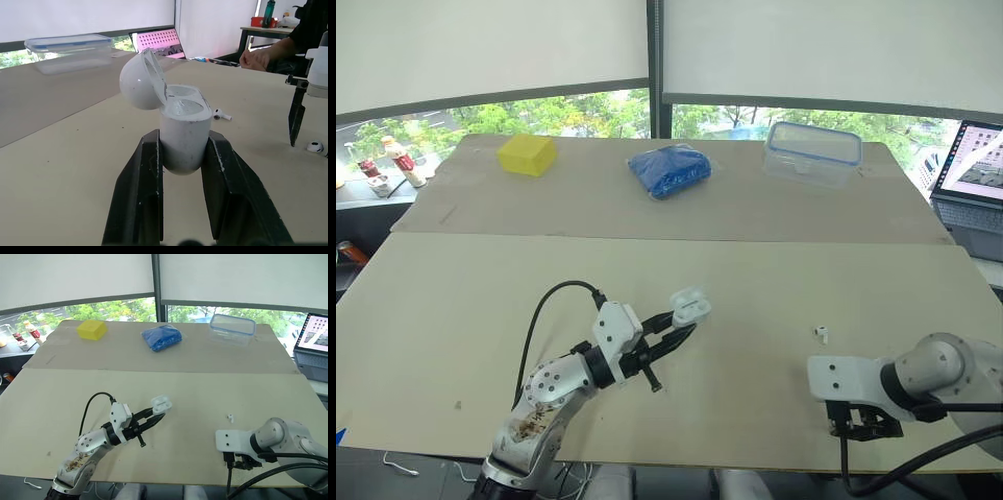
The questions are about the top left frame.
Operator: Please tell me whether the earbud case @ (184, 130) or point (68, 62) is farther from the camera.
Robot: Point (68, 62)
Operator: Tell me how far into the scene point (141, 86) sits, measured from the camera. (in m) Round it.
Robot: 0.07 m
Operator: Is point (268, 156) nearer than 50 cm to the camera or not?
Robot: Yes
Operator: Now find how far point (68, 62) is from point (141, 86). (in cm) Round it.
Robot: 51 cm
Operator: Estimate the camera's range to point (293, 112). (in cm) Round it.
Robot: 24 cm
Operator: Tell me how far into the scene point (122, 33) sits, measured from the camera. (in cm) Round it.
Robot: 100 cm
